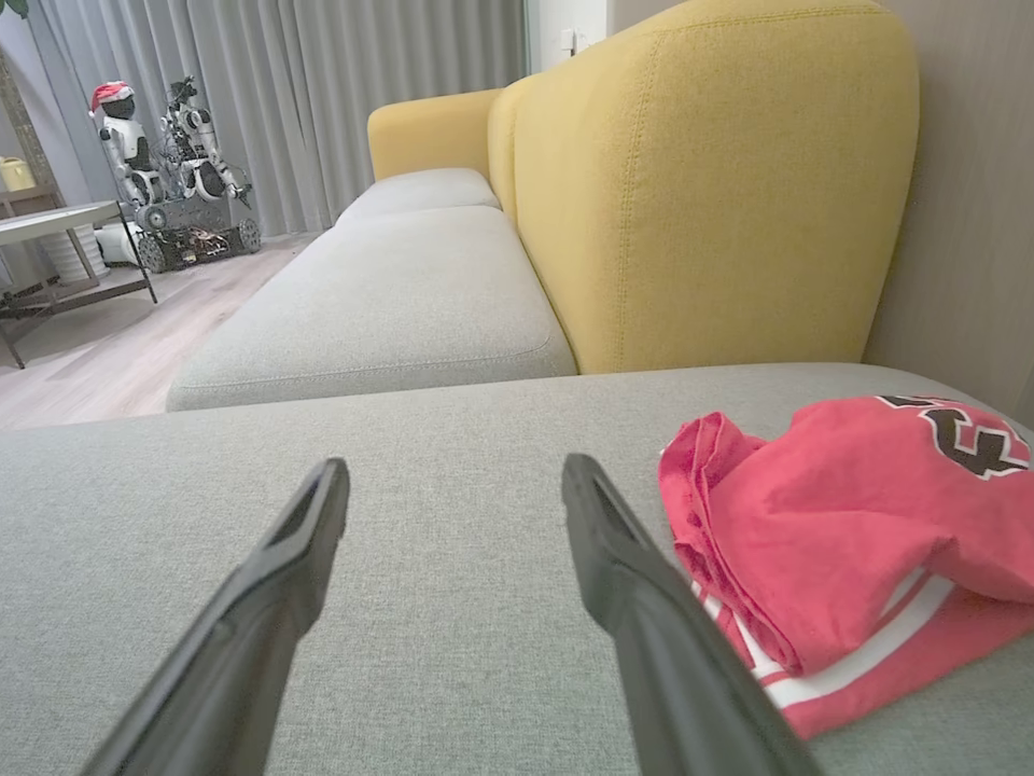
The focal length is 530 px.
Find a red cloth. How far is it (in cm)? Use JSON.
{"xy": [884, 548], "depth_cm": 21.4}
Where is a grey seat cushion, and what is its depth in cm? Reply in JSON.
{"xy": [406, 305], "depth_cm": 77.2}
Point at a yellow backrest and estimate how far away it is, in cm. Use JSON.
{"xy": [717, 136], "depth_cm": 48.2}
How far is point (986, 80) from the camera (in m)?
0.430
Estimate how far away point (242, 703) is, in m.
0.063
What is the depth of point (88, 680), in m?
0.264
